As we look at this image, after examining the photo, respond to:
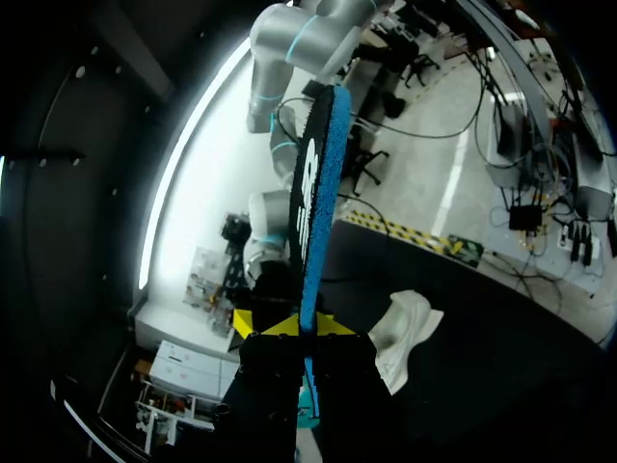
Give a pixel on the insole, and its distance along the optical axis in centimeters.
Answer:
(317, 184), 6.7 centimeters

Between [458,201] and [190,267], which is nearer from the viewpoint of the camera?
[458,201]

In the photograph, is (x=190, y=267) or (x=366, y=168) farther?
(x=190, y=267)

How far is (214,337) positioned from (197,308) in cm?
61.8

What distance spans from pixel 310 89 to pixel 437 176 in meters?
2.262

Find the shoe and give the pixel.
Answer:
(405, 326)

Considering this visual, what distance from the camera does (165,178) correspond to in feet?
7.232

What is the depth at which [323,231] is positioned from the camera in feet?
0.233

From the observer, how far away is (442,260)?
0.387 m

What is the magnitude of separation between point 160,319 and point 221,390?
1.651 m

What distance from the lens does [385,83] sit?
111.58 inches

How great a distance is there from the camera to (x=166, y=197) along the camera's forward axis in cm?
266.6

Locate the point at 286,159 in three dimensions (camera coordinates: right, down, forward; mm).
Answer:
(-58, -199, 498)

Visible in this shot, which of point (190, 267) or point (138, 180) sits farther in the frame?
point (190, 267)

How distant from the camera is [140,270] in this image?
2269mm

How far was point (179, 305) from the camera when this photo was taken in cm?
308.0

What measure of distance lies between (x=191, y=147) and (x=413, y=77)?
11.677 ft

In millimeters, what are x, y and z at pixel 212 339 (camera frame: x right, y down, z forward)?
(-1745, 1844, 3043)

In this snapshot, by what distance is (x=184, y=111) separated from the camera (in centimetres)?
214.0
